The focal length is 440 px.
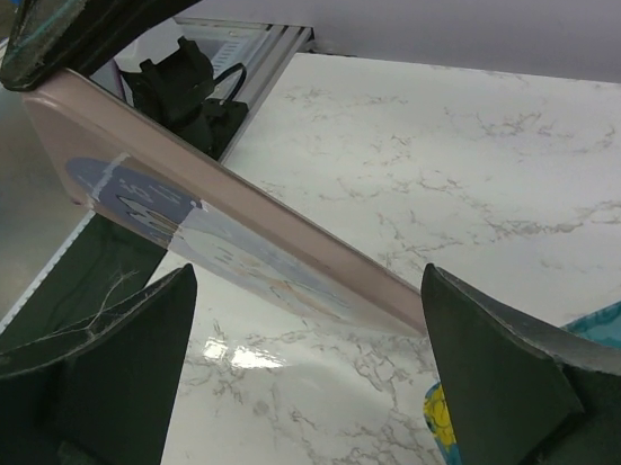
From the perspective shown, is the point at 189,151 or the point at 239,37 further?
the point at 239,37

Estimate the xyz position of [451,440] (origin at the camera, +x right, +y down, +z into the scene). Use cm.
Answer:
(10.7, 15.9, 33.7)

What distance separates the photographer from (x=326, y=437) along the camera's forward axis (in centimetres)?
35.4

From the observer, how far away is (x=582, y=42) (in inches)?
23.10

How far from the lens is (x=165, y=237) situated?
0.216 meters

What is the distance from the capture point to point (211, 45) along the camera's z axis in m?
0.726

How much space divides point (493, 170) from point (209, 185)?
0.423 m

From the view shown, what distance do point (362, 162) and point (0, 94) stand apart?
635 millimetres

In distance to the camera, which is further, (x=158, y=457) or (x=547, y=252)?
(x=547, y=252)

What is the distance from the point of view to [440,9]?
0.622 meters

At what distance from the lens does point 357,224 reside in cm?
47.3

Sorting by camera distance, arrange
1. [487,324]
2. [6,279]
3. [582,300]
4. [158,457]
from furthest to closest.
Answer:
[6,279]
[582,300]
[158,457]
[487,324]

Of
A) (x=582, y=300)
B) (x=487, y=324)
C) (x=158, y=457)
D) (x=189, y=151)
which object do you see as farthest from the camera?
(x=582, y=300)

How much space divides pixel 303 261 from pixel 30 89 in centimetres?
10.3

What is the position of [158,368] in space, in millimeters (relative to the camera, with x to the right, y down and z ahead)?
(-40, 35, 115)

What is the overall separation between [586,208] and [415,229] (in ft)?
0.577

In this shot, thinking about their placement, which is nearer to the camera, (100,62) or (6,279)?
(100,62)

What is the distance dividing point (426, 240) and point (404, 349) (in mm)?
119

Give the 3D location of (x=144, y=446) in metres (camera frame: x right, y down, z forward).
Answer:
(-0.040, 0.051, 0.107)

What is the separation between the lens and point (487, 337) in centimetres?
9.6

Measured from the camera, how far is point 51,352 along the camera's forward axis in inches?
3.25

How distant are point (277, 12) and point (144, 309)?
2.380 ft

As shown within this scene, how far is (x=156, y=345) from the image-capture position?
11.4 centimetres
